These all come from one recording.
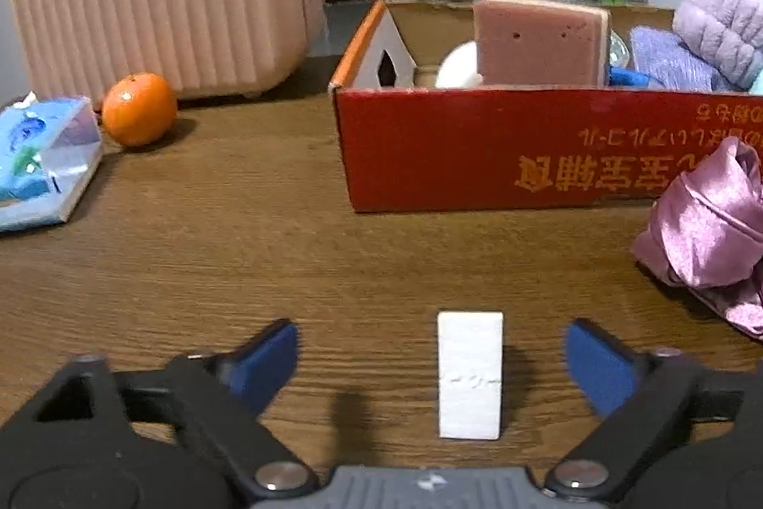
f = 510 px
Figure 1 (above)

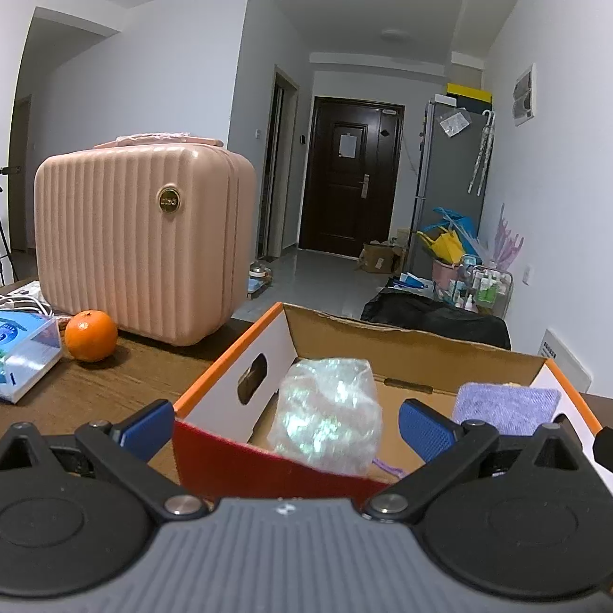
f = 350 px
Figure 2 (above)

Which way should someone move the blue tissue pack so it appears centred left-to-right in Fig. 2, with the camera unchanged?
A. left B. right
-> B.
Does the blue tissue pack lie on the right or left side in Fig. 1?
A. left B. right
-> A.
